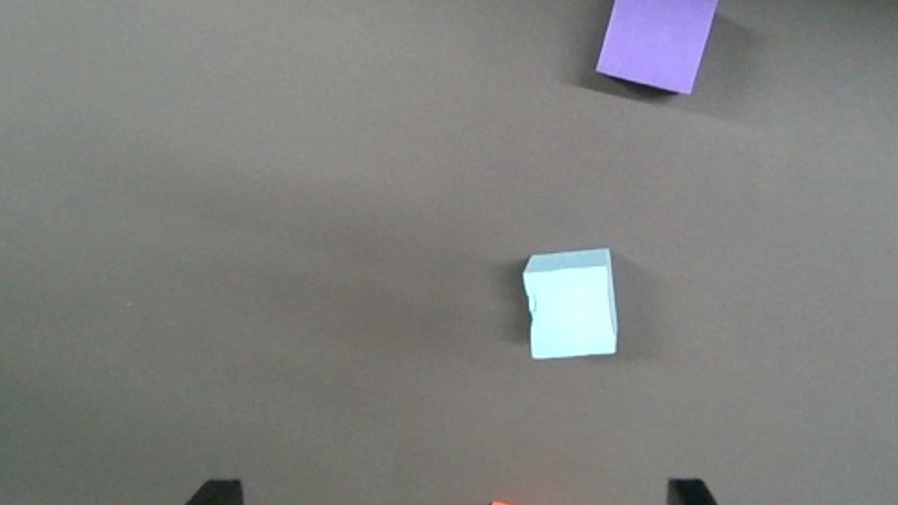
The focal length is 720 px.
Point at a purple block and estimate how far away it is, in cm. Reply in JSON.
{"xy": [660, 23], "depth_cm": 44.9}
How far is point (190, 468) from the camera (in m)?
0.638
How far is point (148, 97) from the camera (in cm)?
57.1
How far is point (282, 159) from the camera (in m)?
0.565
